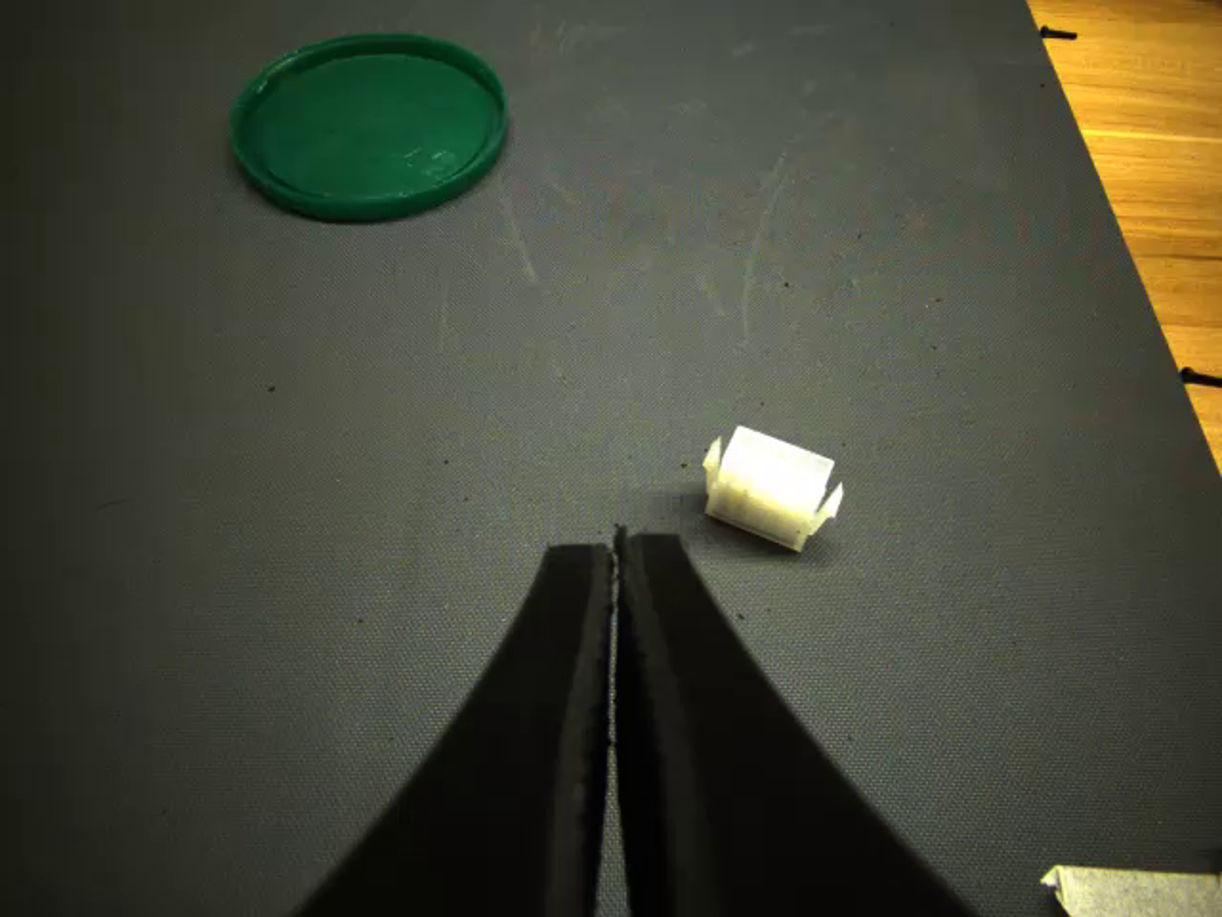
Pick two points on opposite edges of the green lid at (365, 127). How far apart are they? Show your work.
True size ≈ 7.6 cm
Edge pixels: (230, 127), (506, 127)
Size in pixels = 506 − 230 = 276 px
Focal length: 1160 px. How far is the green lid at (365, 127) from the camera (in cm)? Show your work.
Distance = focal length × true size ÷ size in pixels = 1160 × 7.6 ÷ 276 = 31.9 cm
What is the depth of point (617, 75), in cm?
34.5
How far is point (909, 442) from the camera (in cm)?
27.0
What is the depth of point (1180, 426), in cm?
27.4
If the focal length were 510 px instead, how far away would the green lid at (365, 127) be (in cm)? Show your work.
Distance = focal length × true size ÷ size in pixels = 510 × 7.6 ÷ 276 = 14.0 cm
